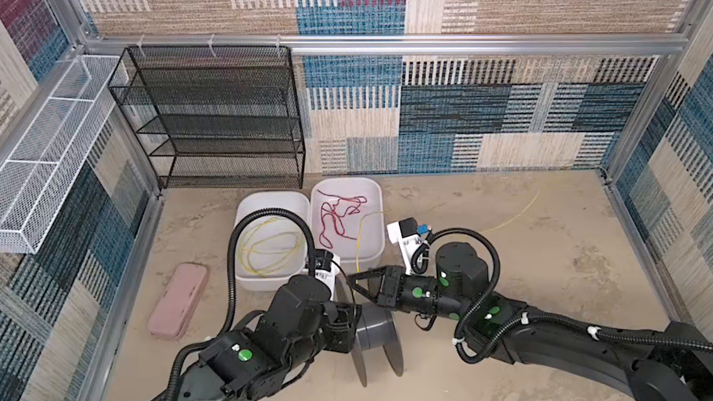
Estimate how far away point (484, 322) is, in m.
0.65
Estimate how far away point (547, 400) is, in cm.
86.9
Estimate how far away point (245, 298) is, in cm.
100.7
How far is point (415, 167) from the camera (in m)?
1.27
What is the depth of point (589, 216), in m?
1.16
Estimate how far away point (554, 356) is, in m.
0.58
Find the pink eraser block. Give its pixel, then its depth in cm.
(172, 313), 95.5 cm
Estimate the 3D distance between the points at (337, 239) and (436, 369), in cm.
36.7
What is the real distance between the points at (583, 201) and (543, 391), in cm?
52.7
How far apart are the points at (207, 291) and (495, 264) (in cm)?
62.7
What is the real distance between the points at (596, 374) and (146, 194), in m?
1.13
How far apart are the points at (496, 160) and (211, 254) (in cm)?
75.6
